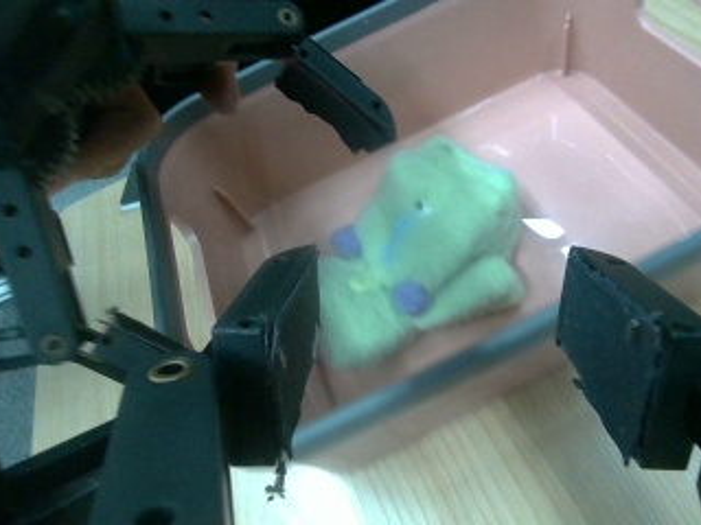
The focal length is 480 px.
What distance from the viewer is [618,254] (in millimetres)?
224

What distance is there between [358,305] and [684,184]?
179 millimetres

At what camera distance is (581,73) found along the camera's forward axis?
28.8 centimetres

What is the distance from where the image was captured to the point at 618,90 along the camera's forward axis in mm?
265

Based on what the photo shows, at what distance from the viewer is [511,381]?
0.192m

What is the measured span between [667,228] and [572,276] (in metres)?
0.170

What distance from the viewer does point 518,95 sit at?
11.74 inches

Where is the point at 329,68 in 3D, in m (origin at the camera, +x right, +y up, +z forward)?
(-0.006, 0.059, 0.145)

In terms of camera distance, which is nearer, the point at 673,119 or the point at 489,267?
the point at 489,267

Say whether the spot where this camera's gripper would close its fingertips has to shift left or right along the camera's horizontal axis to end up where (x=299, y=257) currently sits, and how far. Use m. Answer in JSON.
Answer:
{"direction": "left", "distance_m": 0.029}

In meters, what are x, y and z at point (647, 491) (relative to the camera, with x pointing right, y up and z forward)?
(0.116, -0.089, 0.174)

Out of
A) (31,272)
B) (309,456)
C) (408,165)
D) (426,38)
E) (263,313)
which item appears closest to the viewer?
(263,313)

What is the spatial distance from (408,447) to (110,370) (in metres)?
0.133

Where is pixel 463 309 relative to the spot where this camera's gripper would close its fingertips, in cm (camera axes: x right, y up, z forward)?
(3.0, -1.2, 9.1)

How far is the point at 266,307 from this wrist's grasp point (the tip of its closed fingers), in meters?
0.046

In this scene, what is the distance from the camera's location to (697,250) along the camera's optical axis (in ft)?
0.432

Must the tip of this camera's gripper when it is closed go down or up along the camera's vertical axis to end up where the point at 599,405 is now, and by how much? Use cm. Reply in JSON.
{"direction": "down", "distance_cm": 1.8}

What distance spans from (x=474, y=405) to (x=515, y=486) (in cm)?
3.6

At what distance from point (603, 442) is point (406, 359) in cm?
9.2

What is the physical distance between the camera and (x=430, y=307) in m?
0.201

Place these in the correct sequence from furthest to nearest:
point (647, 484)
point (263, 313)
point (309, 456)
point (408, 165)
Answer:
1. point (408, 165)
2. point (647, 484)
3. point (309, 456)
4. point (263, 313)

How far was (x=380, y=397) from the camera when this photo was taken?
0.455 feet

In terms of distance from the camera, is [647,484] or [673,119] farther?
[673,119]

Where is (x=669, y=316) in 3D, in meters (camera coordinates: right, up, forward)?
(0.049, -0.008, 0.069)

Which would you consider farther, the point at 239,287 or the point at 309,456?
the point at 239,287

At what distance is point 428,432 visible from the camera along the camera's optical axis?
0.209 metres

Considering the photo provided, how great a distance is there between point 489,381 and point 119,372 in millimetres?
124
